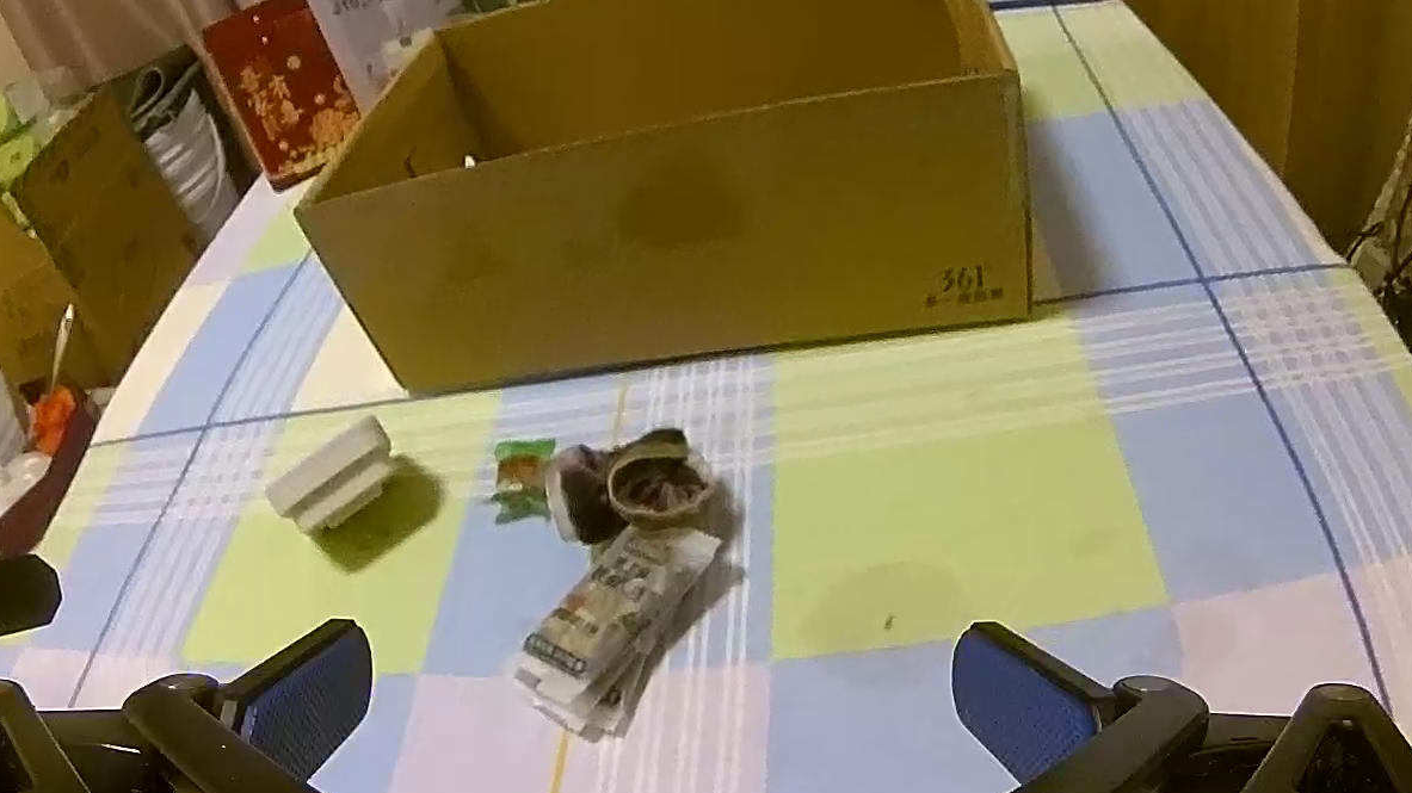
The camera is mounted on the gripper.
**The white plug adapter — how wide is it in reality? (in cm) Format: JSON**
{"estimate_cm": 3.3}

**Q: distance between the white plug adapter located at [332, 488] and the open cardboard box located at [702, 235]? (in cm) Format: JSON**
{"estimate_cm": 20.3}

